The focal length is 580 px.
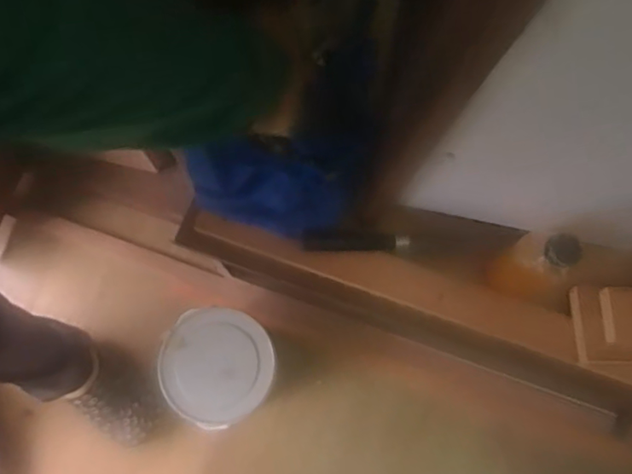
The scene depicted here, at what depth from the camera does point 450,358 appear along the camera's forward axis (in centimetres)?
103.3

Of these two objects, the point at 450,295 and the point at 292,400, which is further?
the point at 292,400

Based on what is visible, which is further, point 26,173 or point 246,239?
point 26,173

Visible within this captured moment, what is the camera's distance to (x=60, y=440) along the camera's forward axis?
106.2 centimetres

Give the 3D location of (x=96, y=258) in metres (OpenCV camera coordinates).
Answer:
(-0.426, 0.042, 1.120)

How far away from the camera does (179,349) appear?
870 millimetres

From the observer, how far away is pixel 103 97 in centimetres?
27.7

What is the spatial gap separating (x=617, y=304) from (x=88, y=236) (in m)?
0.917

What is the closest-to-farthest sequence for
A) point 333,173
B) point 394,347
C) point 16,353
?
1. point 333,173
2. point 16,353
3. point 394,347

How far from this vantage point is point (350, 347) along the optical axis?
3.449 feet

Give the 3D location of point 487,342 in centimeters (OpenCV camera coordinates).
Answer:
(30.1, 18.5, 101.3)

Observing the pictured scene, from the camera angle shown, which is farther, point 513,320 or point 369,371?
point 369,371

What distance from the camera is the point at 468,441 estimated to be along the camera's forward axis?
102.8 centimetres

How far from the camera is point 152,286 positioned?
43.45 inches

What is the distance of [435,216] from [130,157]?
65.0 centimetres

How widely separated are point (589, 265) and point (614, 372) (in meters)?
0.124

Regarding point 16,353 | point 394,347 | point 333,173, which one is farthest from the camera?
point 394,347

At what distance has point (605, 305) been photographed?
2.086 ft

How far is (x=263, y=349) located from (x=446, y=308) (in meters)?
0.313

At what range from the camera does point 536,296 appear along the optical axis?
2.120 feet

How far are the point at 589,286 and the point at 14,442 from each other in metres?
1.002

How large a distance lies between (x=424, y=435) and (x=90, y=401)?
0.591m

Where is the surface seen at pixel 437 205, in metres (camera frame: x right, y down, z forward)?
(0.139, -0.037, 0.658)
